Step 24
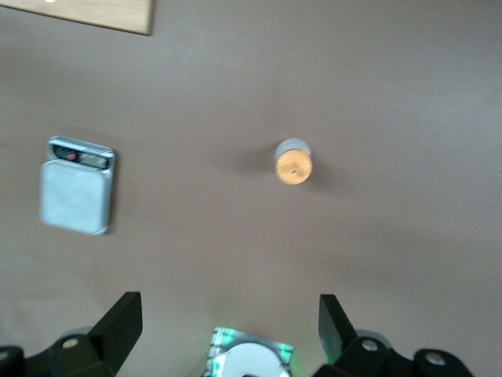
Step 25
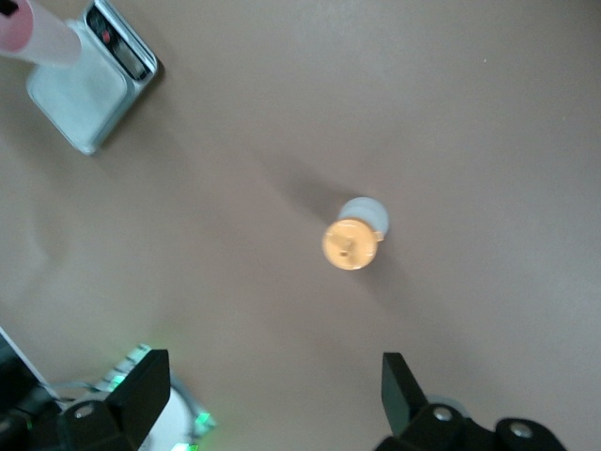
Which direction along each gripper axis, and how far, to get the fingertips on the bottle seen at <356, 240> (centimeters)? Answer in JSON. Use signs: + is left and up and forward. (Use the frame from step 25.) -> {"left_cm": -6.7, "up_cm": 2.3, "forward_cm": 20.7}
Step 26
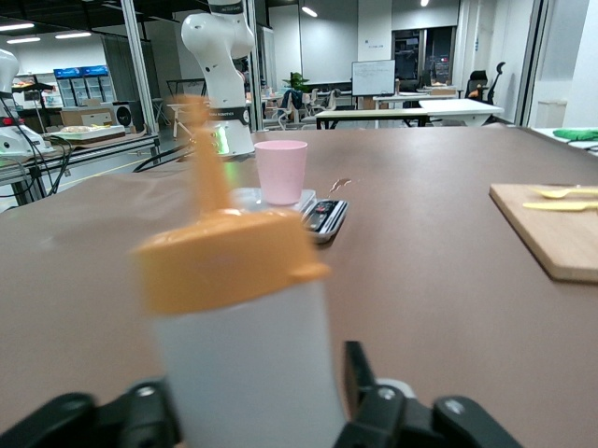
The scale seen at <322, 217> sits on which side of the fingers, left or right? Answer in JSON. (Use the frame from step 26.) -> {"answer": "right"}
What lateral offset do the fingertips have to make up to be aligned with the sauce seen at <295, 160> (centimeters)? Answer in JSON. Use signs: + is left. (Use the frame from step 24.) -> {"left_cm": -7.8}
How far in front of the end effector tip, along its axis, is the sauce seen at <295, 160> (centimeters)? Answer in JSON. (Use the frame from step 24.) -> {"answer_cm": 30.8}
